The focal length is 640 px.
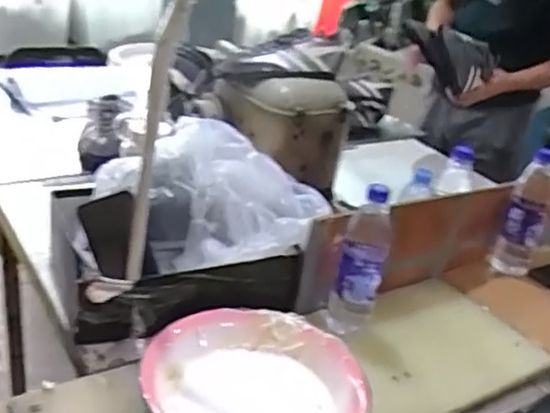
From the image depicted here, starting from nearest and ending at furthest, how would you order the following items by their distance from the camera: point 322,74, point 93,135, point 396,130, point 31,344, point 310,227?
point 310,227, point 322,74, point 93,135, point 396,130, point 31,344

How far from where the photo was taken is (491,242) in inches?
44.56

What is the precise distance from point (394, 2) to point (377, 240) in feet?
5.26

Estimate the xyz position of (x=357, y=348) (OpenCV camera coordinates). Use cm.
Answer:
(11.5, 19.8, 89.3)

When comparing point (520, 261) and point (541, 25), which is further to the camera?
point (541, 25)

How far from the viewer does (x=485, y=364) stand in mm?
892

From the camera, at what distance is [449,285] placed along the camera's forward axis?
1038 mm

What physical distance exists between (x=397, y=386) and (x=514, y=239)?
0.36m

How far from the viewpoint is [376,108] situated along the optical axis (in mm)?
1573

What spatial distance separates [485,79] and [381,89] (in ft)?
1.05

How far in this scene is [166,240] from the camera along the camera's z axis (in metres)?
0.90

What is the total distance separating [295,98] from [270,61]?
0.247ft

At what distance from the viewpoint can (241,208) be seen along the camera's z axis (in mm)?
912

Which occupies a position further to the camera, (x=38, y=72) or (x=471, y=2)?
(x=38, y=72)

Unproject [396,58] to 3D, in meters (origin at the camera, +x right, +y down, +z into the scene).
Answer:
(0.401, -0.488, 2.106)

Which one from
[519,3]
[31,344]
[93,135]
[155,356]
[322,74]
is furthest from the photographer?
[31,344]

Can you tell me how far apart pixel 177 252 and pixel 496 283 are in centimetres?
51.8

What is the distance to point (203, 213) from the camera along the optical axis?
908mm

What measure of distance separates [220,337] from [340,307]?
0.569 ft

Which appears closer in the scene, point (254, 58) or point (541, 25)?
point (254, 58)

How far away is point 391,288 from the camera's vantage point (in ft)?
3.40

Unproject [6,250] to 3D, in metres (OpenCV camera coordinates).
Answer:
(-0.509, 0.083, 1.214)

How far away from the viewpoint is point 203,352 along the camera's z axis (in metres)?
0.79
